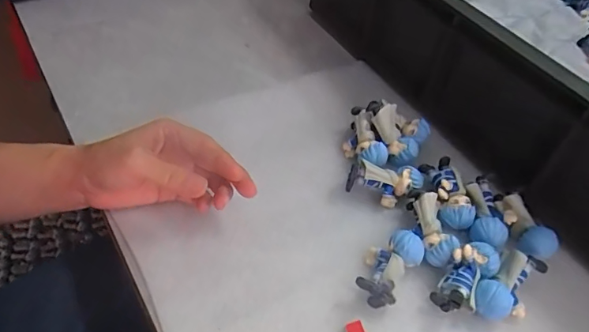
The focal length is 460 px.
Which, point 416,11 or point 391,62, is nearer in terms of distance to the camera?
point 416,11

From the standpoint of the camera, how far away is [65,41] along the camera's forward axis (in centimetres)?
52.5

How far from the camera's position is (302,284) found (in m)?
0.343

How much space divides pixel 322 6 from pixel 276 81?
0.128 m

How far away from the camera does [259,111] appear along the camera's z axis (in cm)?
47.0

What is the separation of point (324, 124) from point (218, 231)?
15.6cm

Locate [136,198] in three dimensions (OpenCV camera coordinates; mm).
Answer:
(-122, 25, 357)

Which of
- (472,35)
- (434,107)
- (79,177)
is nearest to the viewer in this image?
(79,177)

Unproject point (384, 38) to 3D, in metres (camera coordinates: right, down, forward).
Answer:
(0.092, -0.130, 0.473)

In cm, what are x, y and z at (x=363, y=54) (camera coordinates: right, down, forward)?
(7.8, -12.4, 51.9)

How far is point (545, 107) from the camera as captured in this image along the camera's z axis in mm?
354

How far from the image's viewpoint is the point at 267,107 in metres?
0.474

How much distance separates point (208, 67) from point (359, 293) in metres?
0.295

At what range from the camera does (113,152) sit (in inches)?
12.83

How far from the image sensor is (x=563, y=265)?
0.369 meters

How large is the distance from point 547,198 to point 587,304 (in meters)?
0.089

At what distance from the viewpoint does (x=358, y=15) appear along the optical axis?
49.7 cm

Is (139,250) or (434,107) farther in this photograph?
(434,107)

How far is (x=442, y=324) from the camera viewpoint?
0.329 m

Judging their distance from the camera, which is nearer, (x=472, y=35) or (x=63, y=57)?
(x=472, y=35)

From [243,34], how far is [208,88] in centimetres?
11.3

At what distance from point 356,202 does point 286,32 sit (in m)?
0.263

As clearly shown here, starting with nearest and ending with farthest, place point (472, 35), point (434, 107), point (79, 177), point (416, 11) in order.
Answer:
1. point (79, 177)
2. point (472, 35)
3. point (416, 11)
4. point (434, 107)
